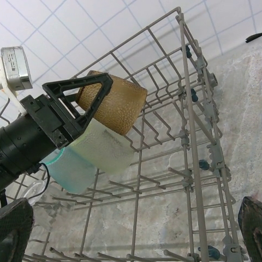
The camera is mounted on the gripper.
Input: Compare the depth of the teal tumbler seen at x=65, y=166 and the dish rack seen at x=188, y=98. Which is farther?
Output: teal tumbler
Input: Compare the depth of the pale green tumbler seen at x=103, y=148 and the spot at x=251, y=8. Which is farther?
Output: spot at x=251, y=8
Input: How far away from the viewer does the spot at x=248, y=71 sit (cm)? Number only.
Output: 39.8
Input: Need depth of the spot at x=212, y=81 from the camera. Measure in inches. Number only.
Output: 15.5
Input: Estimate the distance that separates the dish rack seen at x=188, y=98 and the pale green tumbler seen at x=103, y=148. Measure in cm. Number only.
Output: 17.9
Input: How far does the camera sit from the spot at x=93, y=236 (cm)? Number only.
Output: 40.0
